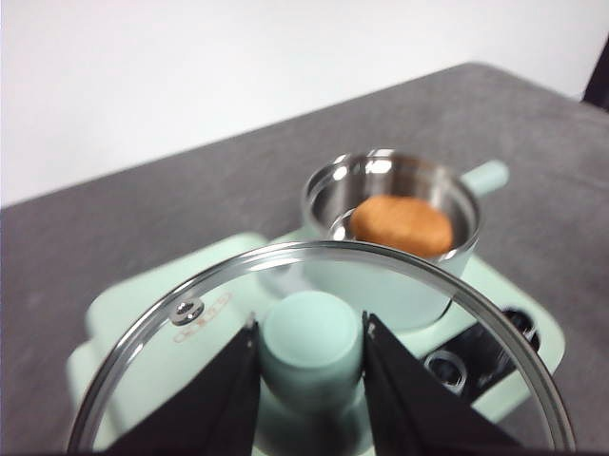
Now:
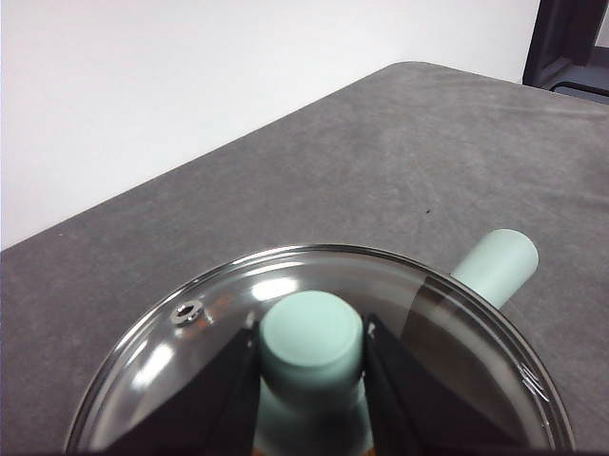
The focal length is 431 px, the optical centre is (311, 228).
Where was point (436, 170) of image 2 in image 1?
[477, 144]
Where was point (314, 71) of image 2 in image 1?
[402, 61]
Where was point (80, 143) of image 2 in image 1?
[247, 88]
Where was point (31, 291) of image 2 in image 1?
[213, 171]
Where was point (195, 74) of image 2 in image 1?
[322, 53]
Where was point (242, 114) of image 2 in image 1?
[345, 85]
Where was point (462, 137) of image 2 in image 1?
[503, 125]
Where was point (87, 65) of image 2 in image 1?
[263, 39]
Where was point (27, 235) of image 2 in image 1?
[205, 141]
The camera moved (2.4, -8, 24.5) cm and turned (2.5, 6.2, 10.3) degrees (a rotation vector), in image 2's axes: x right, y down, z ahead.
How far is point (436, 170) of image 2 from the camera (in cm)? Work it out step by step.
Same point in image 1: (477, 144)
Lens distortion: small
With the camera's turn undone = (477, 144) rotated by (-2.5, -6.2, -10.3) degrees = (409, 143)
Disparity in x = 409 - 436 = -27 px
Pixels from centre = 409 - 311 = 98 px
Depth = (focal length * move right - pixels from centre * move ahead) / disparity = (431 * 2.4 - 98 * 24.5) / (-27) = (1034.4 - 2401) / (-27) = -1366.6 / (-27) = 50.6 cm
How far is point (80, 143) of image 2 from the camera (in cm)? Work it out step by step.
Same point in image 1: (247, 88)
Lens distortion: small
With the camera's turn undone = (247, 88) rotated by (-2.5, -6.2, -10.3) degrees = (177, 123)
Disparity in x = 177 - 80 = 97 px
Pixels from centre = 177 - 311 = -134 px
Depth = (focal length * move right - pixels from centre * move ahead) / disparity = (431 * 2.4 - (-134) * 24.5) / 97 = (1034.4 - (-3283)) / 97 = 4317.4 / 97 = 44.5 cm
